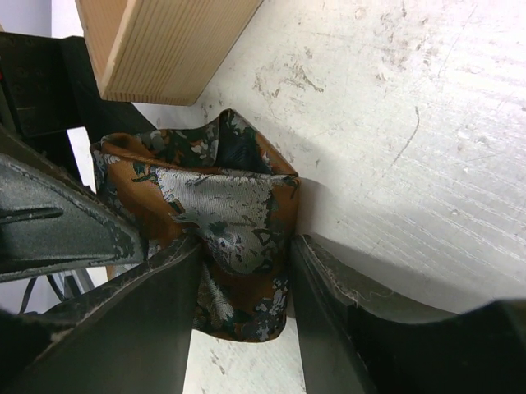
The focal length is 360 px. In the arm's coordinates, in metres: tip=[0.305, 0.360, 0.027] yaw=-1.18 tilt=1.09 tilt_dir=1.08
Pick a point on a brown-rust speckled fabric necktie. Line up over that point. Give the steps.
Brown-rust speckled fabric necktie: pixel (202, 180)
Going straight down, the gripper lands at: (244, 240)
Offset right in the picture: about 0.001 m
Offset up in the picture: about 0.027 m
Picture right, in the arm's axes = (cos(yaw), sin(yaw)) = (cos(-1.18), sin(-1.18)) = (0.381, -0.925)
Picture up, in the arm's axes = (-sin(yaw), cos(yaw)) = (0.925, 0.381)
Move = offset right * picture right + offset up * picture up = 0.001 * (0.381, -0.925) + 0.027 * (0.925, 0.381) = (0.025, 0.009) m
Goal = tip + move = (0.305, 0.360) + (0.025, 0.009) = (0.330, 0.369) m
Distance to move = sqrt(0.025^2 + 0.009^2) = 0.027 m
Lined up before the move (within 0.02 m)? 0.027 >= 0.02, so no
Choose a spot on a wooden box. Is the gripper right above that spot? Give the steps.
Wooden box: pixel (161, 41)
Going straight down, the gripper lands at: (244, 240)
Offset right in the picture: about -0.040 m
Offset up in the picture: about 0.087 m
Picture right, in the arm's axes = (cos(yaw), sin(yaw)) = (cos(-1.18), sin(-1.18)) = (0.381, -0.925)
Picture up, in the arm's axes = (-sin(yaw), cos(yaw)) = (0.925, 0.381)
Move = offset right * picture right + offset up * picture up = -0.040 * (0.381, -0.925) + 0.087 * (0.925, 0.381) = (0.065, 0.070) m
Goal = tip + move = (0.305, 0.360) + (0.065, 0.070) = (0.370, 0.430) m
Distance to move = sqrt(0.065^2 + 0.070^2) = 0.096 m
Lined up (within 0.02 m)? 0.096 >= 0.02, so no
